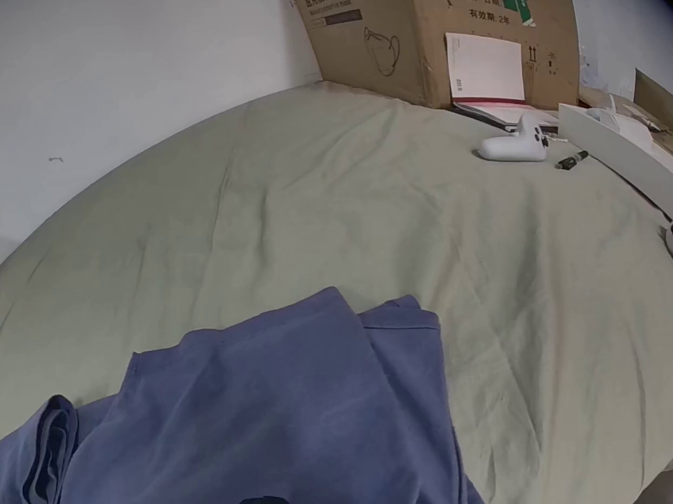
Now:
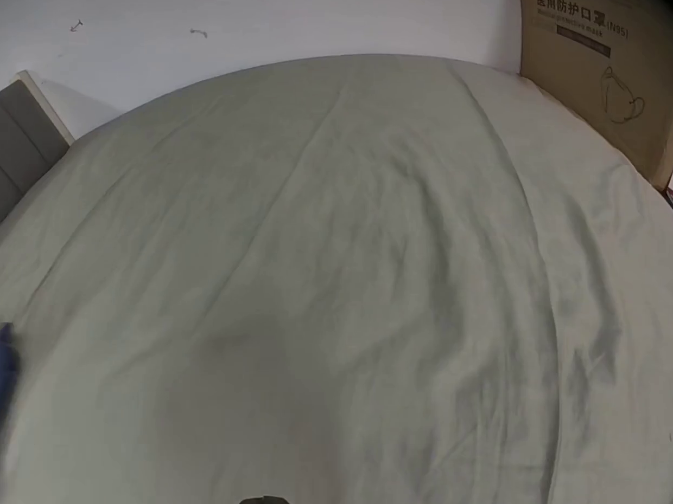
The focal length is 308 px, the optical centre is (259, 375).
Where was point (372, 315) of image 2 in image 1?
[96, 350]
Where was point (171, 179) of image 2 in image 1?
[34, 302]
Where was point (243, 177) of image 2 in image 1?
[64, 290]
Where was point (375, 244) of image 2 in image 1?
[108, 307]
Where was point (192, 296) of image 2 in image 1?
[33, 374]
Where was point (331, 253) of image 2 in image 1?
[87, 324]
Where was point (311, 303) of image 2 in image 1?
[74, 356]
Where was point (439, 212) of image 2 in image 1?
[149, 265]
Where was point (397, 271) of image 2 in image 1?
[113, 318]
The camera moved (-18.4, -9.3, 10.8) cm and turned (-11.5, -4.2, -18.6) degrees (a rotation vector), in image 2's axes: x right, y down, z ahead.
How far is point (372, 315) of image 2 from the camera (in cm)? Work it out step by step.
Match in image 1: (96, 350)
Lens distortion: too large to triangulate
Estimated depth ≈ 16.9 cm
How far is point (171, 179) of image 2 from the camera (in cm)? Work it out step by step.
Match in image 1: (34, 302)
Lens distortion: too large to triangulate
Estimated depth ≈ 30.9 cm
